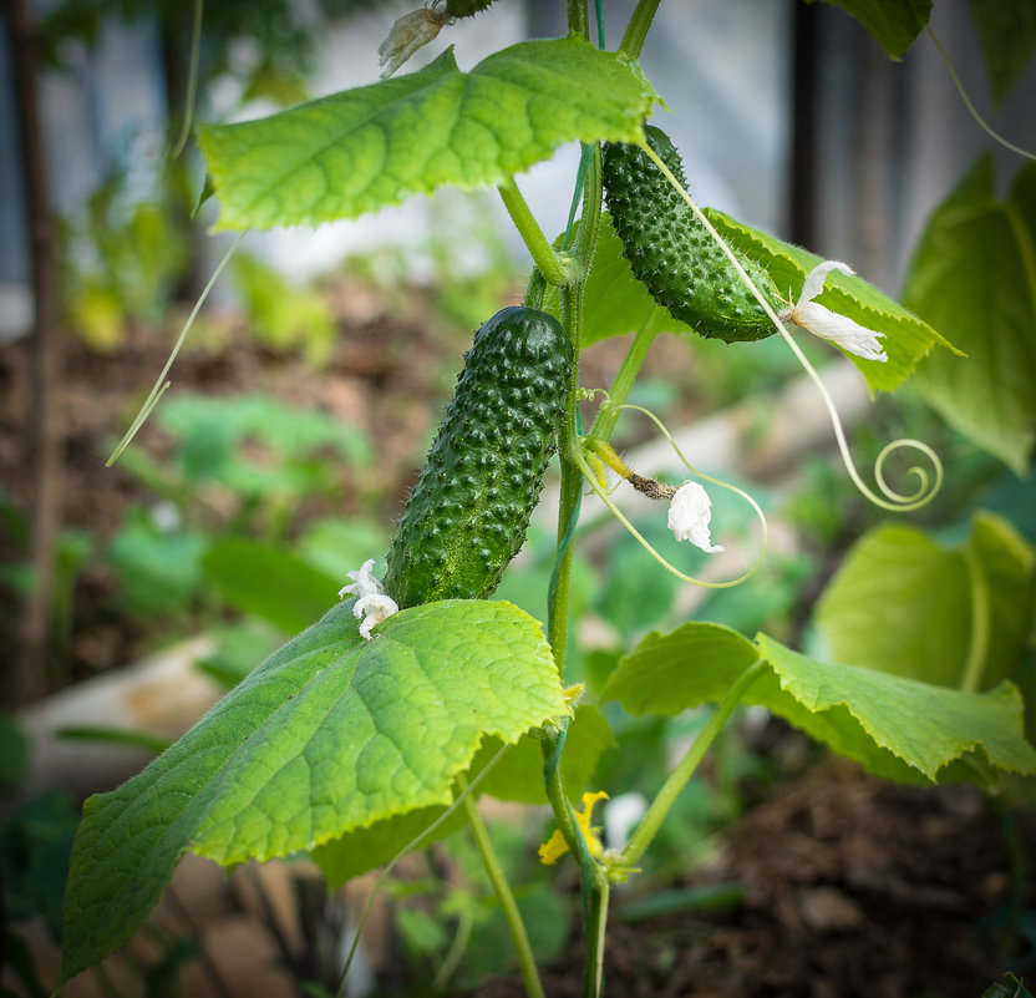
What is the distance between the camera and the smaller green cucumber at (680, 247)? 41.4 centimeters
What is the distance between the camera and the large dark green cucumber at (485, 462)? 41.8 centimeters
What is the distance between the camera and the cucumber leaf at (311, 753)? 38.6 centimeters
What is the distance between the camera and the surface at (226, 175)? 35.9 centimeters
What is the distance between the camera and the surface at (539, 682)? 38.8 centimeters
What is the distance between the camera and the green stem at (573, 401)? 44.0 centimeters
